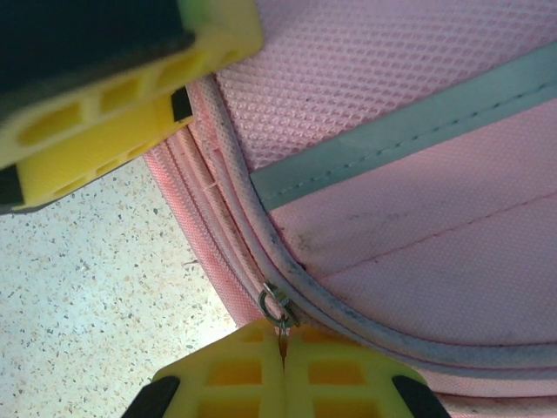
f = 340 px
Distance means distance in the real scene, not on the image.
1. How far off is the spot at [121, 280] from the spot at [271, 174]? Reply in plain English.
The spot at [121, 280] lies at a distance from the spot at [271, 174] of about 19.8 centimeters.
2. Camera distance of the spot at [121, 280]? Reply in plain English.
Relative to the camera, the spot at [121, 280] sits at a depth of 23.4 centimeters.
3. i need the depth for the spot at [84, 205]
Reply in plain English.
From the lens, the spot at [84, 205] is about 24.0 centimeters away.
